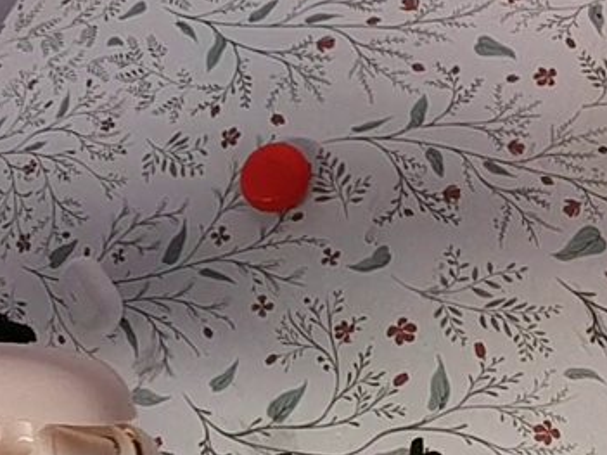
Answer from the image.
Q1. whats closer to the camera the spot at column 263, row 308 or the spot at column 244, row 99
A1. spot at column 263, row 308

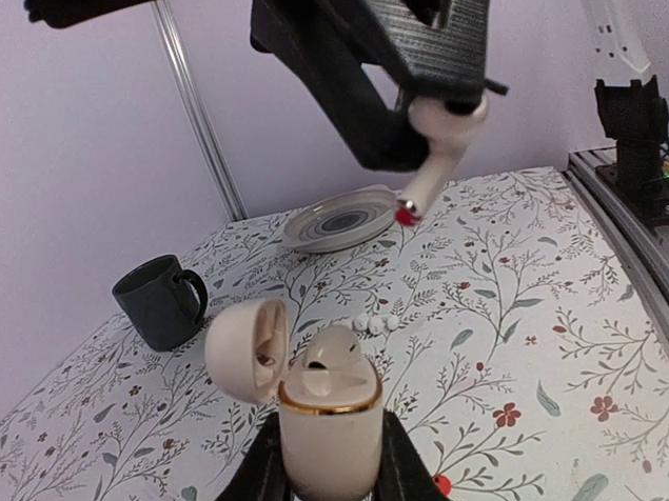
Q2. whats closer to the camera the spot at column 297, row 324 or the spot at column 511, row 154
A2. spot at column 297, row 324

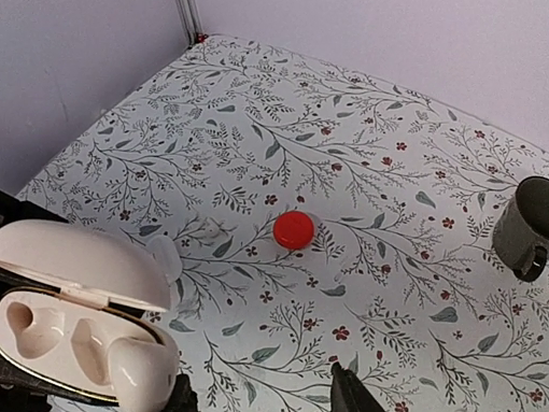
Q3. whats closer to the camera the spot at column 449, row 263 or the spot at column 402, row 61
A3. spot at column 449, row 263

